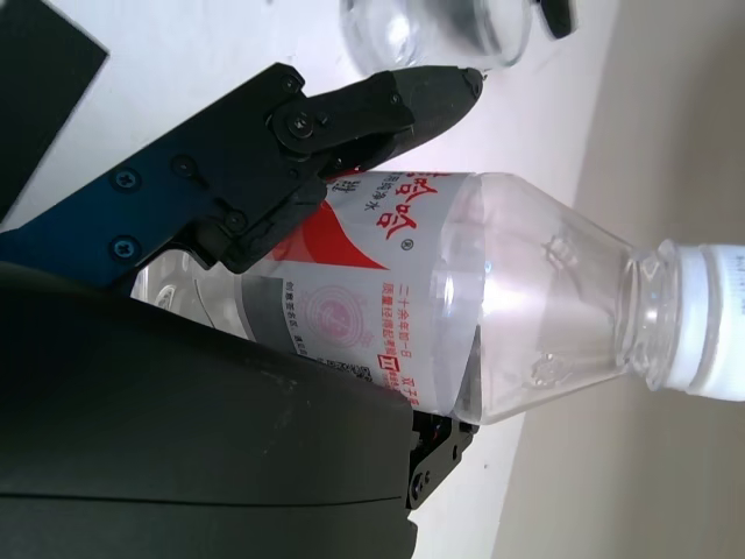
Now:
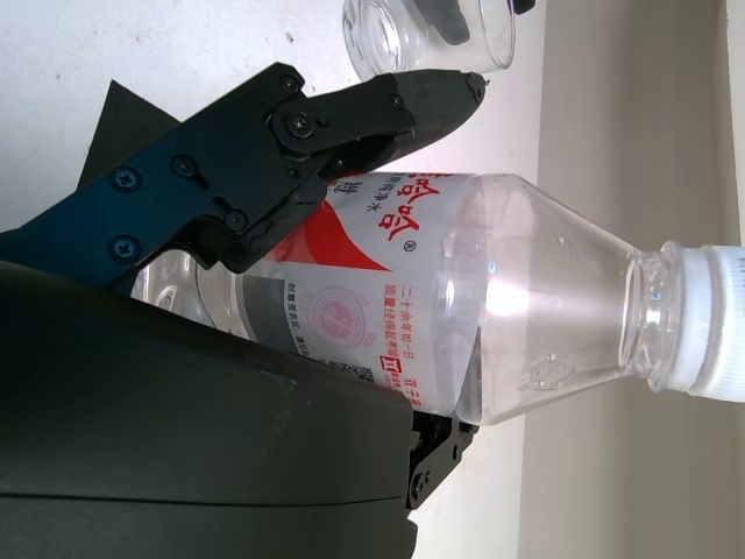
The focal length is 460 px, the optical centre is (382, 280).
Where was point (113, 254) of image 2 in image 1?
on the gripper
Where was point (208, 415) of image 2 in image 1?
on the gripper
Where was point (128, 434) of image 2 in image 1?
on the gripper
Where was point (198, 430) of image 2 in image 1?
on the gripper
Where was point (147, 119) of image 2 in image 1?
[59, 44]
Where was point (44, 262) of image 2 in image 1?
on the gripper
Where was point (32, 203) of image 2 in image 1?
out of view
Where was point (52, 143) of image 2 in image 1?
out of view
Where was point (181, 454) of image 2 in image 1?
on the gripper
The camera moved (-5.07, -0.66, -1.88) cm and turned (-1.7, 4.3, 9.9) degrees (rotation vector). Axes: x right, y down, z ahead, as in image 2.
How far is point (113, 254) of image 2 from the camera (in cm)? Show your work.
In image 1: it moves with the camera, so can't triangulate
Depth ≈ 6.4 cm
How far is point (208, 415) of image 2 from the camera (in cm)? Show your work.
In image 1: it moves with the camera, so can't triangulate
Depth ≈ 5.8 cm
